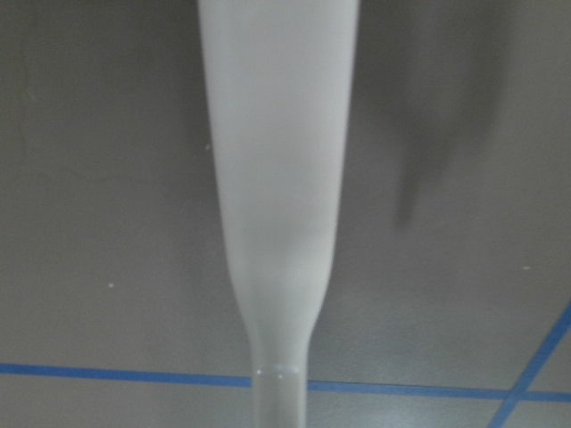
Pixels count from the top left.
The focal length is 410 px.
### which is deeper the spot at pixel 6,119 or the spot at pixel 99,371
The more distant is the spot at pixel 99,371.

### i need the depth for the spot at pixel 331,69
Roughly 12.5 centimetres from the viewpoint.

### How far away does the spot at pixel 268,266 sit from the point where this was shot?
Its depth is about 14.1 centimetres.

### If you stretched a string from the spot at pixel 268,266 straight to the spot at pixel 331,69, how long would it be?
Roughly 6.7 centimetres.

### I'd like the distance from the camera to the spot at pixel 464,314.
23.6 centimetres, roughly.

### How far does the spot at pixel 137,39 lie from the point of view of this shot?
Somewhere near 15.5 centimetres.

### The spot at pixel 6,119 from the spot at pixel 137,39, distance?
They're about 6.8 centimetres apart.

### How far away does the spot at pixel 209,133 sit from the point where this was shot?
About 17.6 centimetres.

